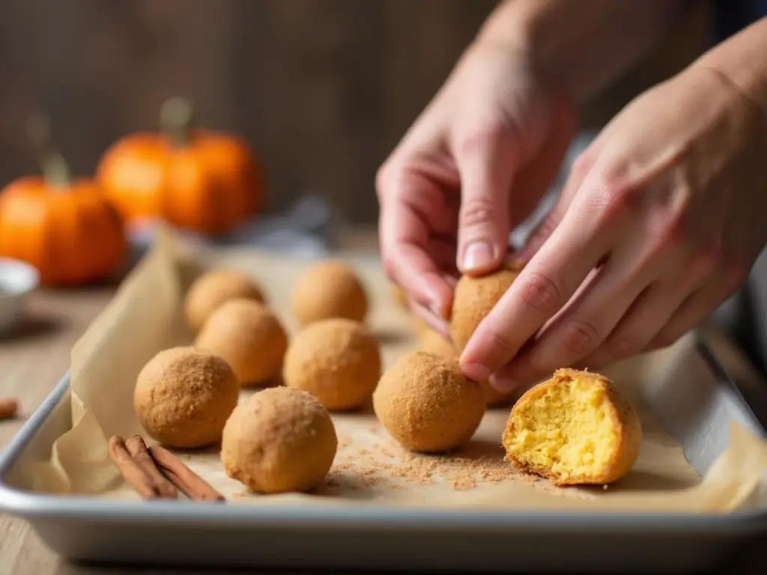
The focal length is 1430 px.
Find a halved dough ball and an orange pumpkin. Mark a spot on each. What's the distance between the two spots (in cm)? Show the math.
Halved dough ball: at (573, 430), depth ~ 48.3 cm
Orange pumpkin: at (183, 174), depth ~ 89.3 cm
Offset in the image plane ~ 22.3 cm
Depth offset = 89.3 - 48.3 = 41.0 cm
Straight-line distance = sqrt(offset in the image plane**2 + depth offset**2) = sqrt(22.3**2 + 41.0**2) = 46.7 cm
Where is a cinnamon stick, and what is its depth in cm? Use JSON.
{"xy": [183, 476], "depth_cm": 47.1}
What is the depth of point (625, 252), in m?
0.492
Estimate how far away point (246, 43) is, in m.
1.010
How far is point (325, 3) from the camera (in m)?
0.996
